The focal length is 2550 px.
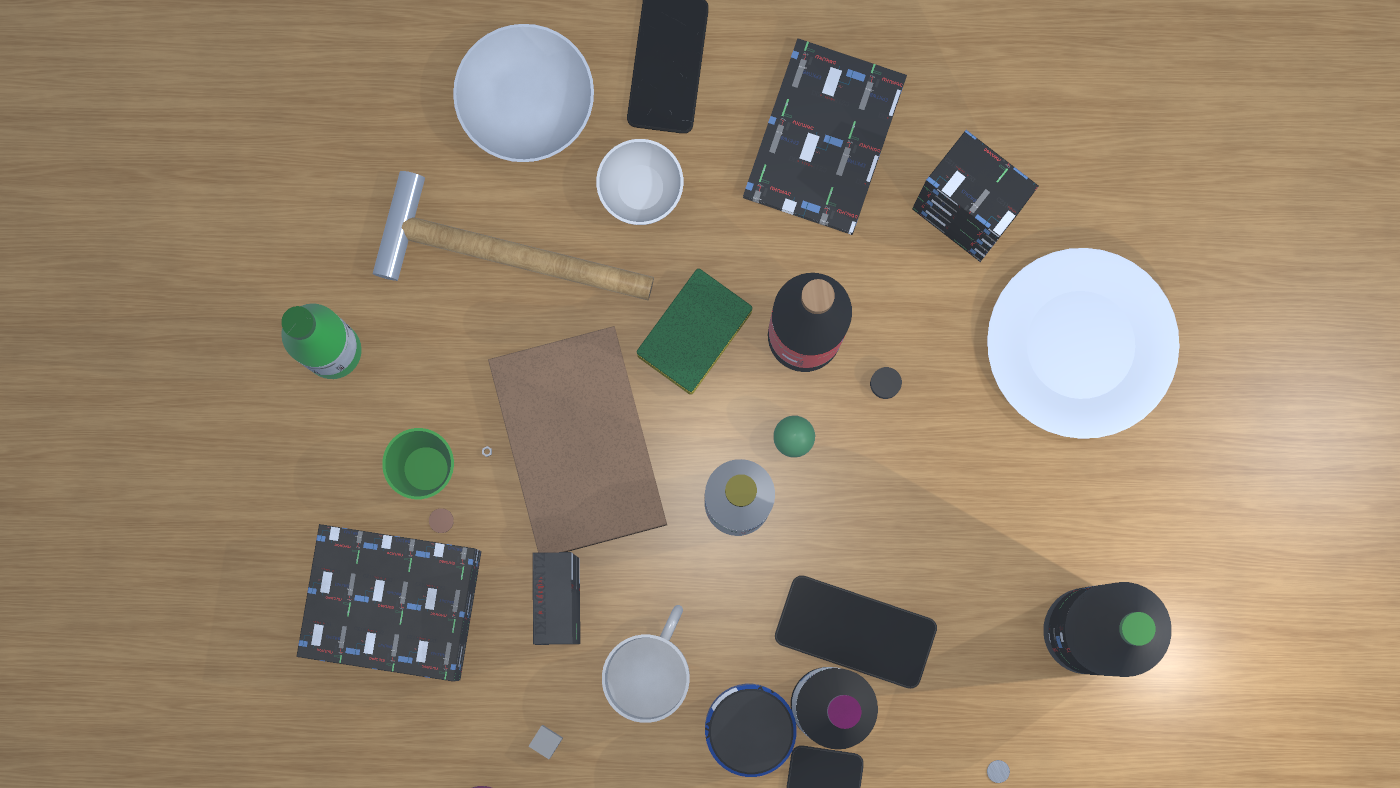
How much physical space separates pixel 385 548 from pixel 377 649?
0.327ft

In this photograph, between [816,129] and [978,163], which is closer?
[978,163]

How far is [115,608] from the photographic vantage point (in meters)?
2.601

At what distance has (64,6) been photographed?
266.2 cm

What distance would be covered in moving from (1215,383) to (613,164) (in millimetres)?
659

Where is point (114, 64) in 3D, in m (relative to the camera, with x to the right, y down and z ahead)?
(-0.609, -0.343, 2.656)

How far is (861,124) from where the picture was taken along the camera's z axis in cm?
263.6

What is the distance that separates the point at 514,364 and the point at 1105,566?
63.7cm

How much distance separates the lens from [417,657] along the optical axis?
8.263ft

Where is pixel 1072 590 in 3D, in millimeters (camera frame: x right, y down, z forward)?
(376, 199, 2579)

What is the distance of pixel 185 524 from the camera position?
8.561ft

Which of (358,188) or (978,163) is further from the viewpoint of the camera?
(358,188)

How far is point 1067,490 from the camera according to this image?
2.613 metres

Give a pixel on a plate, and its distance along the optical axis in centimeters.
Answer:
(1083, 343), 262.4 centimeters

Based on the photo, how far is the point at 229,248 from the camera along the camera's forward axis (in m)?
2.637

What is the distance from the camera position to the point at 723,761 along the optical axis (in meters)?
2.467

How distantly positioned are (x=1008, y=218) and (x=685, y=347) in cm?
35.8
